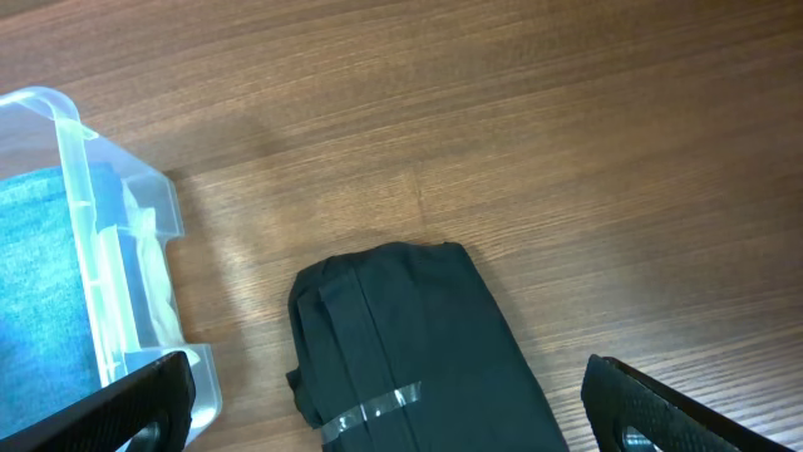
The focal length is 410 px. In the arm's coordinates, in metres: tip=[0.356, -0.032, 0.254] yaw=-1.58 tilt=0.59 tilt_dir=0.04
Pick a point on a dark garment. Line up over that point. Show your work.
Dark garment: pixel (397, 319)
Going straight down, the gripper lands at: (409, 315)
Gap right in the picture: about -0.009 m
Gap up in the picture: about -0.003 m
Picture right, in the arm's axes = (cos(yaw), sin(yaw)) = (cos(-1.58), sin(-1.58)) = (-0.009, -1.000)
Picture up, in the arm's axes = (-sin(yaw), cos(yaw)) = (1.000, -0.009)
Move = gap right * picture right + gap up * picture up = -0.009 * (-0.009, -1.000) + (-0.003) * (1.000, -0.009) = (-0.003, 0.009) m
New position = tip + move = (0.356, -0.032) + (-0.003, 0.009) = (0.353, -0.023) m
Distance to move = sqrt((-0.003)^2 + 0.009^2) = 0.009 m
Already lined up (within 0.02 m)? 0.009 < 0.02, so yes
